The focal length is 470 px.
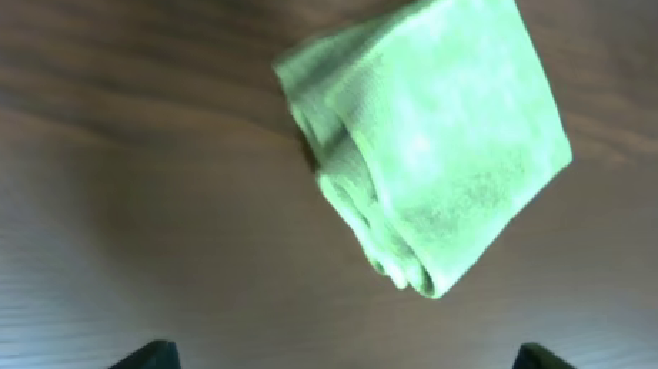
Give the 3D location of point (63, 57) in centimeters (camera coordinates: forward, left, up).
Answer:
(18.4, 10.3, 4.9)

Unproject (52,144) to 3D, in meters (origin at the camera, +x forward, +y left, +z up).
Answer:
(0.182, 0.107, 0.015)

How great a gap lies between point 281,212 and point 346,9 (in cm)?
11.1

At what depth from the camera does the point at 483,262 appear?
0.931ft

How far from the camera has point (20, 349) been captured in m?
0.17

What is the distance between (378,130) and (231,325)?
0.11 metres

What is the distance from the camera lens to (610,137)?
1.137 ft

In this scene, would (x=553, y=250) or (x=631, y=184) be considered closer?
(x=553, y=250)

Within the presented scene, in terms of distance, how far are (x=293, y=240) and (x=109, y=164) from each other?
88 mm

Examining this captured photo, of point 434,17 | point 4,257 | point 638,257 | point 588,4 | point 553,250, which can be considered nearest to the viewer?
point 4,257

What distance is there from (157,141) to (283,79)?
0.07 metres

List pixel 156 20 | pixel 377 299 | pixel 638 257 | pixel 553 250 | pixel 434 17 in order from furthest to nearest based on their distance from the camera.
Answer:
pixel 638 257 > pixel 553 250 > pixel 377 299 > pixel 434 17 > pixel 156 20

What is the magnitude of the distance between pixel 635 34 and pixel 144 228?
15.41 inches

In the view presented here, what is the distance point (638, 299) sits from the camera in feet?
1.18

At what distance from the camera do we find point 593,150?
33.7 cm

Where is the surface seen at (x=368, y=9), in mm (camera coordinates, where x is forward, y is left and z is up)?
(250, -22, 94)

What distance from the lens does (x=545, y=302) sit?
0.31 metres

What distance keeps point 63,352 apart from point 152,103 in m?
0.11

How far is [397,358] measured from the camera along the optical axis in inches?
9.93

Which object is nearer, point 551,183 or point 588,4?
point 551,183

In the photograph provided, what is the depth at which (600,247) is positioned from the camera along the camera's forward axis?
33.9 centimetres

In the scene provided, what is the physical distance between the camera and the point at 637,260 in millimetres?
361

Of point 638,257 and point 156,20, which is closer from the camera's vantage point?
point 156,20
